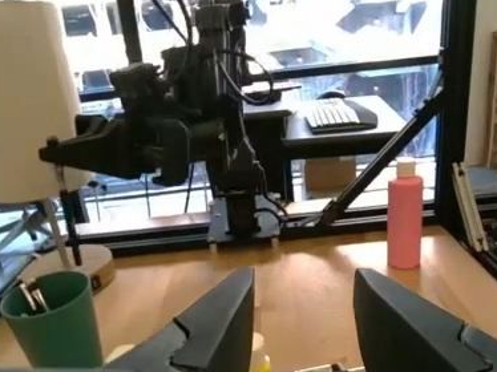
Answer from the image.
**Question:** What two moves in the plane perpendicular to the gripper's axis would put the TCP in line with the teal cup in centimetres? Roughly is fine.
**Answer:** left 21 cm; down 20 cm

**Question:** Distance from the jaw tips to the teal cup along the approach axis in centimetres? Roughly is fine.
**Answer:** approximately 25 cm

